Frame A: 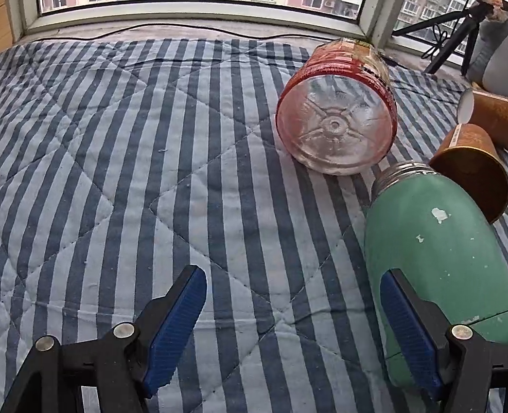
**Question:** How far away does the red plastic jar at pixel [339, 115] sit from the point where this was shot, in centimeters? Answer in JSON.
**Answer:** {"estimate_cm": 18.2}

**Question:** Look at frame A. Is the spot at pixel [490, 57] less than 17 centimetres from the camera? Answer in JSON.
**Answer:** {"estimate": false}

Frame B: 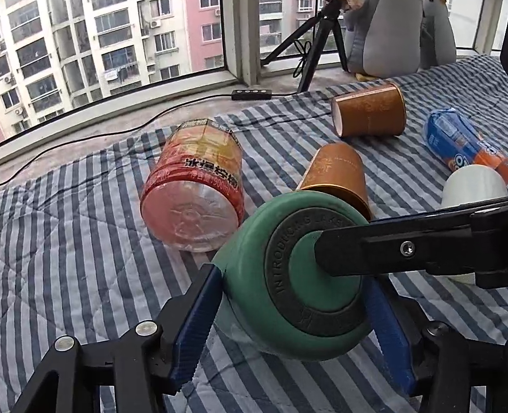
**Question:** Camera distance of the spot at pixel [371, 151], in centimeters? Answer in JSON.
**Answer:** {"estimate_cm": 34.8}

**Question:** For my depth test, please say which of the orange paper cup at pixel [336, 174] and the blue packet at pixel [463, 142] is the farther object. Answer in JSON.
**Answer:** {"estimate": "blue packet"}

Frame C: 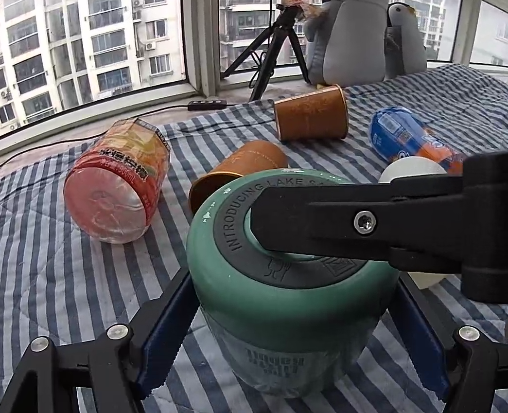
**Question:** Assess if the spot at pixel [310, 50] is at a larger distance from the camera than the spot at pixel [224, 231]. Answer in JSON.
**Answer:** {"estimate": true}

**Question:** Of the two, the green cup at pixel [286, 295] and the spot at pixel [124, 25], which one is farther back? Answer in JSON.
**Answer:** {"estimate": "spot at pixel [124, 25]"}

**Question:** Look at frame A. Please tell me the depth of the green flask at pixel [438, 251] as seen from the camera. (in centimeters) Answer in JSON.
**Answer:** {"estimate_cm": 11.1}

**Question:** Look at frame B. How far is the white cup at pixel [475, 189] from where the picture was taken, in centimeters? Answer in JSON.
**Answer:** {"estimate_cm": 20.1}

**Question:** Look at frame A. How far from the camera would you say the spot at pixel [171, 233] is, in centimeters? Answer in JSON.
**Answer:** {"estimate_cm": 17.6}

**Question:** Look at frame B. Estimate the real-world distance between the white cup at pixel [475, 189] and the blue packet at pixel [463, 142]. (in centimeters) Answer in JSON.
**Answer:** {"estimate_cm": 10.1}

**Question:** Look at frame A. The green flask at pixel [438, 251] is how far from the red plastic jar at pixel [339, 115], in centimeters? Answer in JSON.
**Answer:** {"estimate_cm": 10.9}

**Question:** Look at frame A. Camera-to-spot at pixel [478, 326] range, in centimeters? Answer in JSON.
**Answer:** {"estimate_cm": 8.4}

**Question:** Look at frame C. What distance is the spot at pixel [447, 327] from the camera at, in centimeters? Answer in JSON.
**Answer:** {"estimate_cm": 7.1}

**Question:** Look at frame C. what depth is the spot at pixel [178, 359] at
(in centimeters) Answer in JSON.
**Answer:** {"estimate_cm": 17.5}

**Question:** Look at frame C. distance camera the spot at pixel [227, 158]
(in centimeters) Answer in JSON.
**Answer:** {"estimate_cm": 23.8}

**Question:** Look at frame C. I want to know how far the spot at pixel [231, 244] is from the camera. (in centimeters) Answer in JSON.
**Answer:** {"estimate_cm": 9.7}

